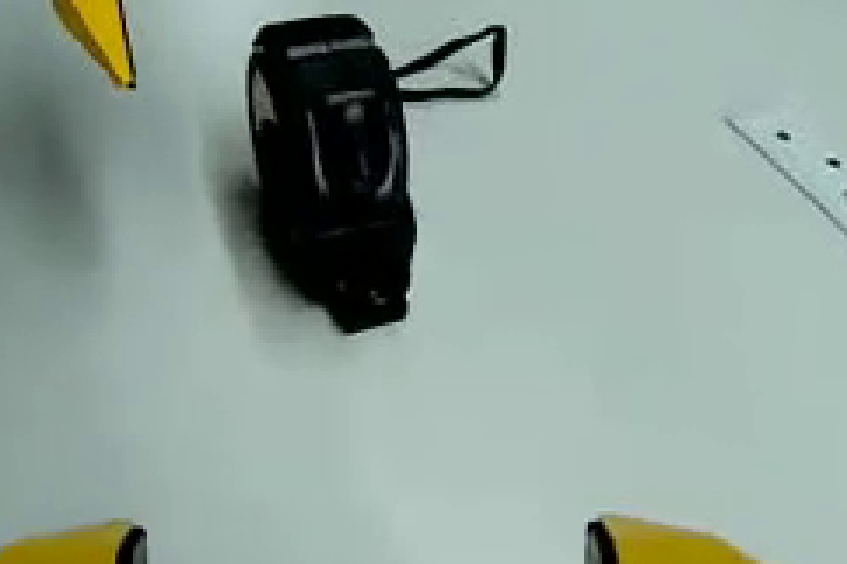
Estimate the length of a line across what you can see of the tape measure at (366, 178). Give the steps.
True size ≈ 9.6 cm
Opposite edges: (352, 331), (378, 52)
Apparent size = √((378 - 352)² + (331 - 52)²) = 280 px
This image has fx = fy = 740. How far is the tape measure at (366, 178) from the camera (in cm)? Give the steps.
Depth = focal length × true size / apparent size = 740 × 9.6 / 280 = 25.4 cm
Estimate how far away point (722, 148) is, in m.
0.36
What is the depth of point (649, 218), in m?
0.31
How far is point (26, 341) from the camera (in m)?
0.24
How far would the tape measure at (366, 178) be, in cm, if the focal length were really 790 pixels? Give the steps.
Depth = focal length × true size / apparent size = 790 × 9.6 / 280 = 27.1 cm
